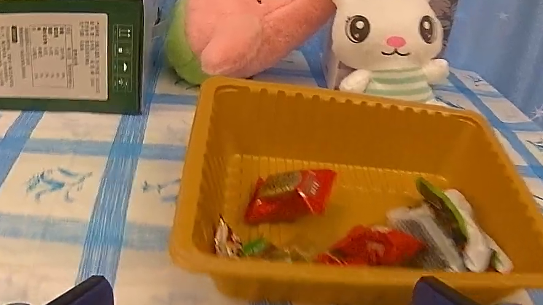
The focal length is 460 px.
If you reflected this image in a mirror held along its bottom edge, would the reflection show the pink plush to the left or right of the white rabbit toy? Answer: left
In top-left-origin pixel coordinates, is the y of the white rabbit toy minus the y of the snacks positive or negative? Answer: negative
Does moving the white rabbit toy leftward, as the camera sees it, eat into the gap between it and the snacks? Answer: yes
Taking image rows numbered from the bottom, is the row of the pink plush minus the row of the snacks negative or positive? Answer: positive
If a depth cutoff kept only the closer of the pink plush and the snacks, would the pink plush be cut out? Answer: yes
